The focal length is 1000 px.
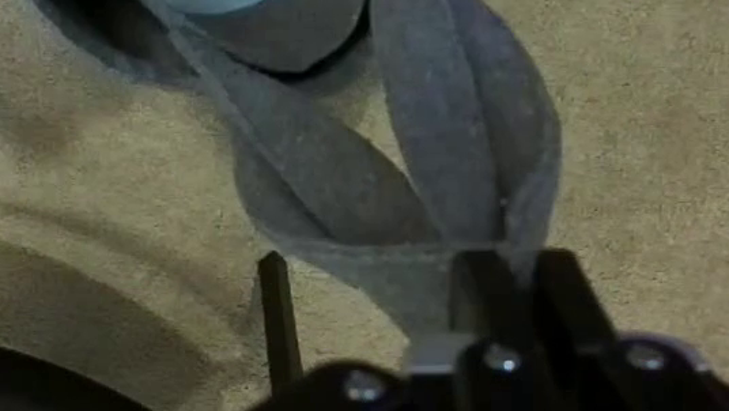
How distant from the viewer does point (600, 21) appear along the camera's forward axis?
1.194 m

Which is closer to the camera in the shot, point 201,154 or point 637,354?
point 637,354

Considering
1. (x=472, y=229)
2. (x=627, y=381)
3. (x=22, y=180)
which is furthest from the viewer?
(x=22, y=180)

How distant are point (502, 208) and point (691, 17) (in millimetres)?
1134

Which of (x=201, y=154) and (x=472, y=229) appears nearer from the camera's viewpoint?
(x=472, y=229)

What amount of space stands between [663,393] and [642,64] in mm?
1164

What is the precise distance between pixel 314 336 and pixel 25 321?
0.348 m

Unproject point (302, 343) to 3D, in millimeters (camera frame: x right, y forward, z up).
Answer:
(-79, 1251, -174)

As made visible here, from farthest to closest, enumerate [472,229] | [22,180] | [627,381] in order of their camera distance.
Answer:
[22,180], [472,229], [627,381]

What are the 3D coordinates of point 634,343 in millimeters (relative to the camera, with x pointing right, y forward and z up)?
(36, 132, -18)

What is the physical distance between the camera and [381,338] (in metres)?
1.275

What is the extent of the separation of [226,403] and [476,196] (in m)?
1.114

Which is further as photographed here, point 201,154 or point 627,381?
point 201,154

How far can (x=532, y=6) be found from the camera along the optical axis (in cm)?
116.5

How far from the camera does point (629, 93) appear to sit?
1.237 m

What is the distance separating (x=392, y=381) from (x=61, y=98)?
1.008m

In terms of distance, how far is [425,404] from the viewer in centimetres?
12.6

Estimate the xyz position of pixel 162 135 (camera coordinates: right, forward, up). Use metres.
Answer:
(-0.225, 1.107, 0.078)

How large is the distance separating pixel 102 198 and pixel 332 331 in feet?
1.098

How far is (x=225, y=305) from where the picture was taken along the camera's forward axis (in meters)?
1.198

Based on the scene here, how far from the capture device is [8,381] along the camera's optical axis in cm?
68.3

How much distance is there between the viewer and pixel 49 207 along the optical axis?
1.103 meters

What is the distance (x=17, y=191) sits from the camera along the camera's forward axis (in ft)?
3.570
